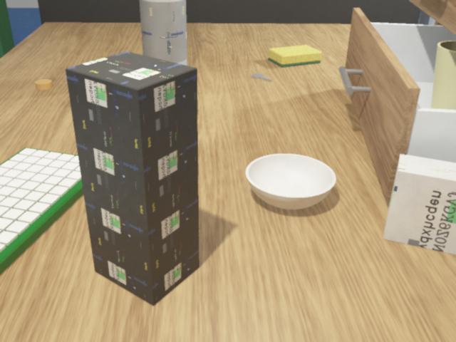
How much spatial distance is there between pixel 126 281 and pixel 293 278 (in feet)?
0.52

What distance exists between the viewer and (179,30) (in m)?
0.92

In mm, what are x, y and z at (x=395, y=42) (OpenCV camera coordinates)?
(314, -241, 901)

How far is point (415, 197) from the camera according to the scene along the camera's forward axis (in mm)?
484

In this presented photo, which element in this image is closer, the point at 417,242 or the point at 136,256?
the point at 136,256

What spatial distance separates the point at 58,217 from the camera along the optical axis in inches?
21.21

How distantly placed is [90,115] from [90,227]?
0.377 ft

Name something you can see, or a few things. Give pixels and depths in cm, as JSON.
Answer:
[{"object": "bowl", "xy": [290, 180], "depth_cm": 61.3}, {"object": "cap", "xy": [43, 84], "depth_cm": 90.6}]

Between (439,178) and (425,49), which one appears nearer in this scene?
(439,178)

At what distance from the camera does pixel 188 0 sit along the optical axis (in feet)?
4.67

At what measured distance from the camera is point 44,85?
0.91 metres

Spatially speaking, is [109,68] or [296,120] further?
[296,120]

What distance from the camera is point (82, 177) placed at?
413mm

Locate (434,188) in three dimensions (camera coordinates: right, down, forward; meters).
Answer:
(0.203, 0.017, 0.473)

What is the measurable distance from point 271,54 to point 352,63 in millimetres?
279

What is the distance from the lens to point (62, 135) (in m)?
0.73

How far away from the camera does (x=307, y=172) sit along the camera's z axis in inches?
24.03

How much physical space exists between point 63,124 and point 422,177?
55.1cm
